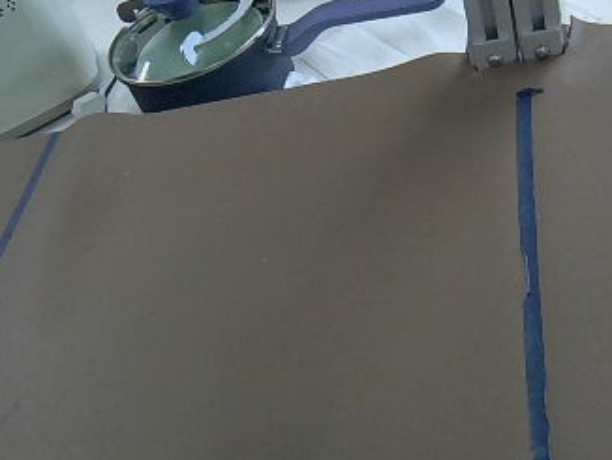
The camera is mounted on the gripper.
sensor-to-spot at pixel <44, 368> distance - 56.8cm
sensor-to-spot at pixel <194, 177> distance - 66.2cm
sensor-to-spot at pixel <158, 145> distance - 70.8cm
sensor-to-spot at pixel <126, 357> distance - 55.0cm
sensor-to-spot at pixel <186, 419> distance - 49.9cm
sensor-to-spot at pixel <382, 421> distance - 45.5cm
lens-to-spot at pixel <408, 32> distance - 88.0cm
